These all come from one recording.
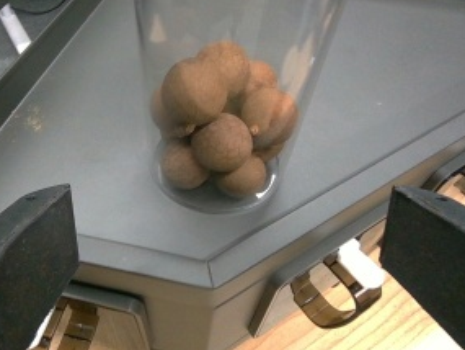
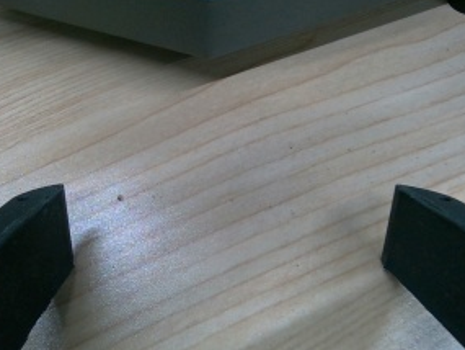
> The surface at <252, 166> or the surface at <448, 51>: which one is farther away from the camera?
the surface at <448, 51>
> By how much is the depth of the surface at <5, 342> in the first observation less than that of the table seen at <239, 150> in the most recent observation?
0.086m
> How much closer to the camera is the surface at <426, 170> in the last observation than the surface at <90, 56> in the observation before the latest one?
0.114m
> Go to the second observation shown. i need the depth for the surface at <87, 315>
0.105m
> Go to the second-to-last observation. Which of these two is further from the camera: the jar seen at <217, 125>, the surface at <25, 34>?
the surface at <25, 34>
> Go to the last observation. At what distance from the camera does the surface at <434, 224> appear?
0.086m
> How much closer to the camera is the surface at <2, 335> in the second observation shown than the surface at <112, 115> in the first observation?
0.173m
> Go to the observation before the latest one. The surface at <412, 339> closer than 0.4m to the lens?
yes
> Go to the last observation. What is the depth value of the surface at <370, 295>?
0.130m
